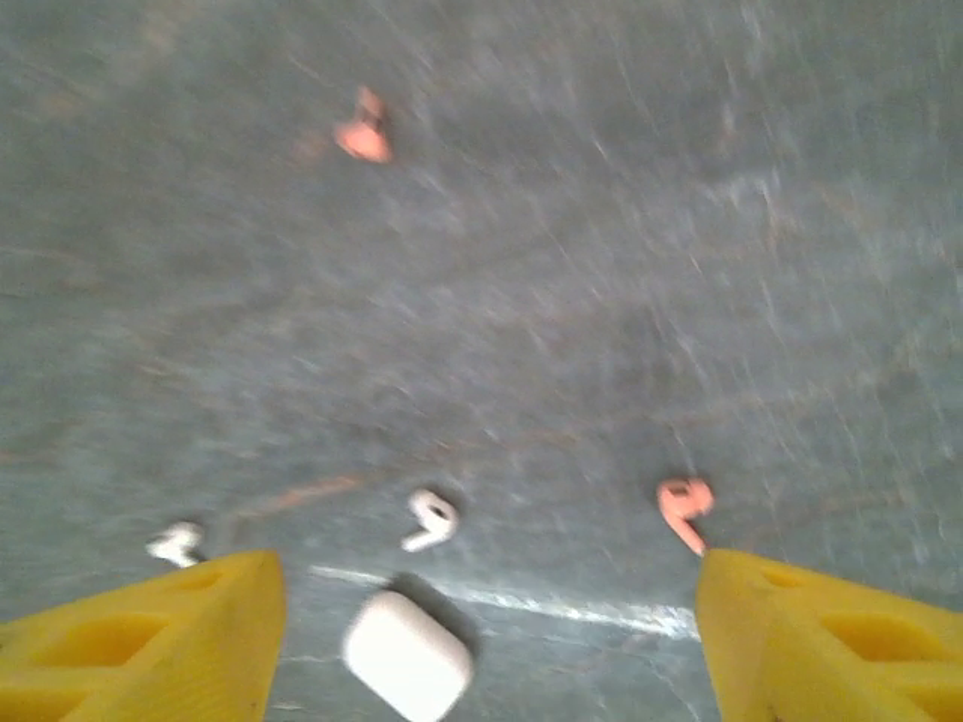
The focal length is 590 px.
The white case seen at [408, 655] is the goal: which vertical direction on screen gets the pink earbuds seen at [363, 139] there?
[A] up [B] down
B

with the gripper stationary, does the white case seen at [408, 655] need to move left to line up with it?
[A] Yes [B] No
B

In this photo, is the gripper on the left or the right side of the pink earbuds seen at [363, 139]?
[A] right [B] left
A

